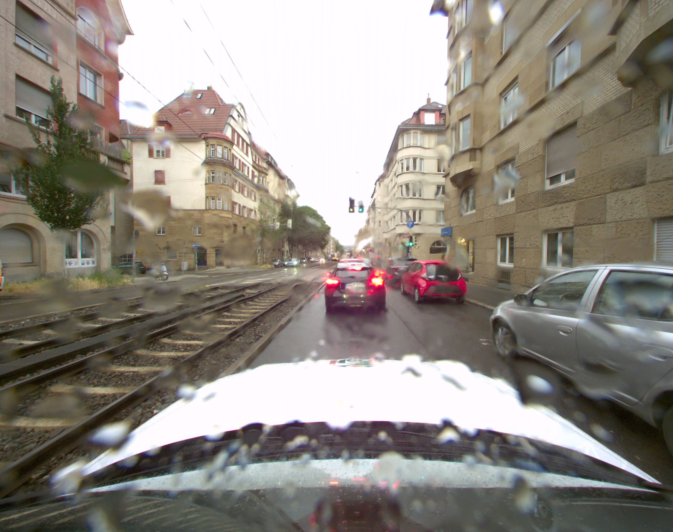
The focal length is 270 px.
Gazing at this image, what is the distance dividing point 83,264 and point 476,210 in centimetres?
2361

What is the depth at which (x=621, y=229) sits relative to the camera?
6.38 m

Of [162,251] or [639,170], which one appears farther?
[162,251]

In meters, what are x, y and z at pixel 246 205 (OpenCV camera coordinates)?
(-14.08, -9.42, 42.74)

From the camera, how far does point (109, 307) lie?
866cm

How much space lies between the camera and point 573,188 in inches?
305

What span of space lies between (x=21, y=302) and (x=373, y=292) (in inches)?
486

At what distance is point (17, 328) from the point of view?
591cm

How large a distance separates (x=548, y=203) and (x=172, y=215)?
3870 centimetres

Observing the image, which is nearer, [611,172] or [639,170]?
[639,170]

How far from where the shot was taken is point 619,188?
6404 millimetres

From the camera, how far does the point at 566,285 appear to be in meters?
2.90

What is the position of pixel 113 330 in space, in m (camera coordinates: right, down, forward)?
(-4.94, 1.40, 6.23)

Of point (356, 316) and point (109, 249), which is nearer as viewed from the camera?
point (356, 316)

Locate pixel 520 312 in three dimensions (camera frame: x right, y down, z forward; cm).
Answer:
(253, 63, 361)

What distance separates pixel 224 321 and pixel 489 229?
39.7ft

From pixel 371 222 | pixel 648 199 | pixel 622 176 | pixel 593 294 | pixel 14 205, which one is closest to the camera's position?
pixel 593 294

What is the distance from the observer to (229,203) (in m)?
35.6

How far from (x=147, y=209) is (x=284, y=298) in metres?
34.5

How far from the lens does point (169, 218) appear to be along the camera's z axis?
35.1m

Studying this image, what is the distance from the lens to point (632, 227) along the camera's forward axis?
609cm

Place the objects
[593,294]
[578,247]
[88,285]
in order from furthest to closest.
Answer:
[88,285] → [578,247] → [593,294]

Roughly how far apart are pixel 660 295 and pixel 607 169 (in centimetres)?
680
